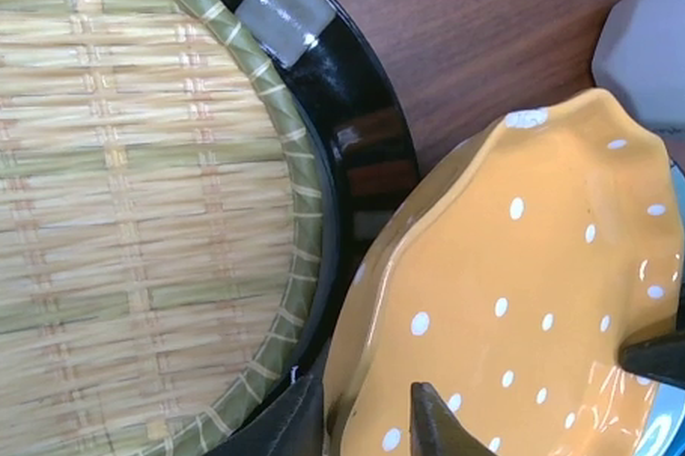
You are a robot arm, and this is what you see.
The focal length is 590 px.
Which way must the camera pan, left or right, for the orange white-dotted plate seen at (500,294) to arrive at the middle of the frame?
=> right
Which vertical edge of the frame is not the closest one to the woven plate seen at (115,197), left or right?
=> right
